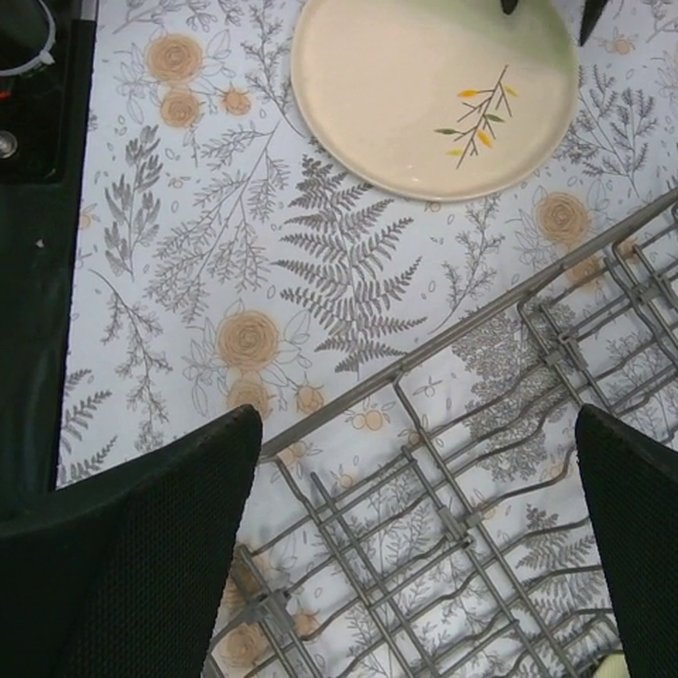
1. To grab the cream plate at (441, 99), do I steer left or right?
The cream plate at (441, 99)? right.
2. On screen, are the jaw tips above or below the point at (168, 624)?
In the frame, the jaw tips are above the point at (168, 624).
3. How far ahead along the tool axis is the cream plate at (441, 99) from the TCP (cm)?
Approx. 32.3 centimeters.
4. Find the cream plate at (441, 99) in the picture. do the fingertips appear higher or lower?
In the picture, the fingertips appear lower than the cream plate at (441, 99).
